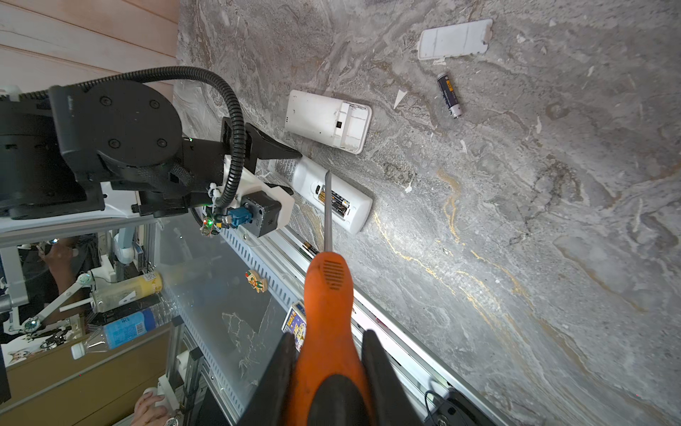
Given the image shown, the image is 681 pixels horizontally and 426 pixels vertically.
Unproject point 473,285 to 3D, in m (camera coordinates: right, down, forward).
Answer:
(0.151, 0.073, 0.241)

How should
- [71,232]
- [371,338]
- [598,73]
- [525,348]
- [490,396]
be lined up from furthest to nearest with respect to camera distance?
[71,232], [490,396], [525,348], [598,73], [371,338]

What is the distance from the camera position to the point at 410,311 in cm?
28.6

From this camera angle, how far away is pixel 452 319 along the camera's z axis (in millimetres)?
258

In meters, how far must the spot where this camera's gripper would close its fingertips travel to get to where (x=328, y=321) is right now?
0.019

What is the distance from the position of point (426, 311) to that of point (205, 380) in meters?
0.722

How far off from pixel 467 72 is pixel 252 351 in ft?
1.872

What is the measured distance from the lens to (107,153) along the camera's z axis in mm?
161

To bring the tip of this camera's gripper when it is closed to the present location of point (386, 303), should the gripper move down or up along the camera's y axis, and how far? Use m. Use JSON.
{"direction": "down", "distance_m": 0.063}

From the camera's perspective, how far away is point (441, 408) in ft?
0.927

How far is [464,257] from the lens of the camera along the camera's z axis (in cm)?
24.3

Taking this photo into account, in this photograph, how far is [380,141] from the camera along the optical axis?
28.1cm

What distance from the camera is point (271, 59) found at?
1.206 feet

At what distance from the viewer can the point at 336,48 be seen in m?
0.299

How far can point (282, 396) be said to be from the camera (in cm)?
6.7

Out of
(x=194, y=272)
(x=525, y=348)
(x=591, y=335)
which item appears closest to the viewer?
(x=591, y=335)

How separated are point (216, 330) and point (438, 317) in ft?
1.780

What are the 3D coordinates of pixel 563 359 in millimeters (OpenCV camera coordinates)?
(208, 122, 207)

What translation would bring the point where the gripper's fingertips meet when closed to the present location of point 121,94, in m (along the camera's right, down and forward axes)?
(-0.143, -0.126, 0.073)

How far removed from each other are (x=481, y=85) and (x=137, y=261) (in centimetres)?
112.5

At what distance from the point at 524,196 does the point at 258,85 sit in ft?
1.271

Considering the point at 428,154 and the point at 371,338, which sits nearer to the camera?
the point at 371,338

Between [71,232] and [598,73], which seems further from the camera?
[71,232]

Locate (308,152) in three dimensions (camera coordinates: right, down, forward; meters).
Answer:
(-0.025, -0.078, 0.349)

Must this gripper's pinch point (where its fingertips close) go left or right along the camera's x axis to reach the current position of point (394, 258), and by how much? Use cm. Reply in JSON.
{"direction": "right", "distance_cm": 8.6}

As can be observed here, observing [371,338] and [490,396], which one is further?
[490,396]

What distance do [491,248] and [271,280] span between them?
1.123 feet
